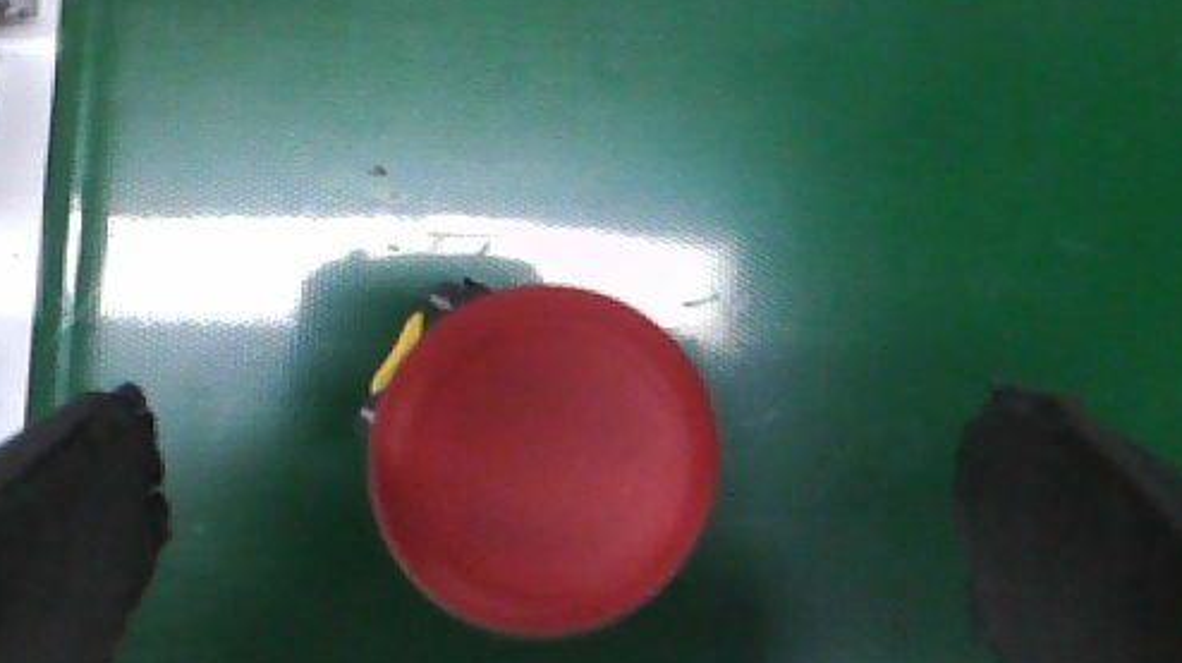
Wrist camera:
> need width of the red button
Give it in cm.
4.3 centimeters
